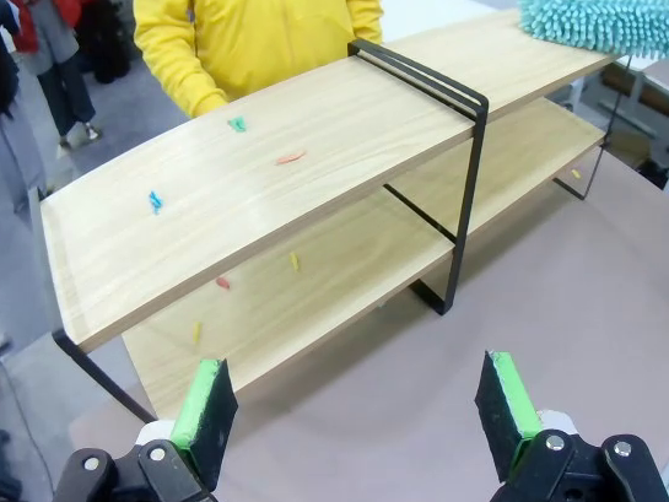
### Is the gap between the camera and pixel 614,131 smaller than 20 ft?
Yep.

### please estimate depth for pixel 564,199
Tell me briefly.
2.6 ft.

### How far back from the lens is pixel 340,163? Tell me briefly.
It's about 1.2 ft away.

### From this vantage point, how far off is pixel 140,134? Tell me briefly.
I'd estimate 8.9 ft.

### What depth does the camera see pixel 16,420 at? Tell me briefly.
Maybe 4.7 ft.

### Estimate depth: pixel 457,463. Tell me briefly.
Somewhere near 1.7 ft.

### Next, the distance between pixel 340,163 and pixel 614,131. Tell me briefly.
Somewhere around 8.3 ft.

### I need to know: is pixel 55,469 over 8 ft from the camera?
Nope.

